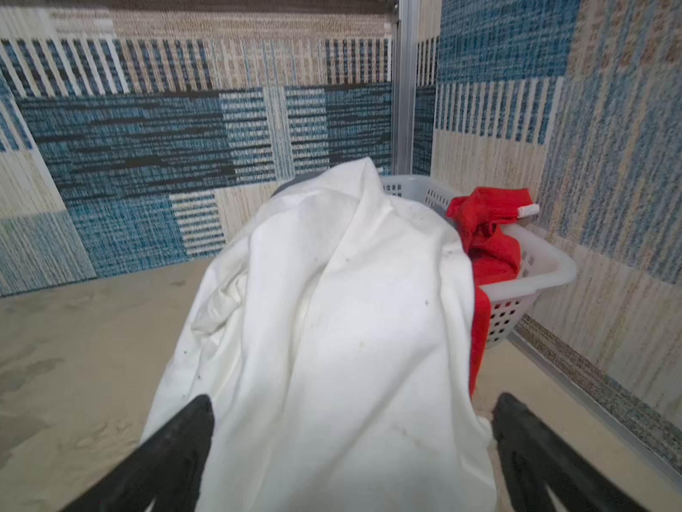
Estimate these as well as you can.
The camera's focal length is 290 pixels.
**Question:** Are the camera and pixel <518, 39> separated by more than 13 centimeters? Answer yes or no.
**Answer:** Yes

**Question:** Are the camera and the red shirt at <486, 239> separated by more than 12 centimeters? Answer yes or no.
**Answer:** Yes

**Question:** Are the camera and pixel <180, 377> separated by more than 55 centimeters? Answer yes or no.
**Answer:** No

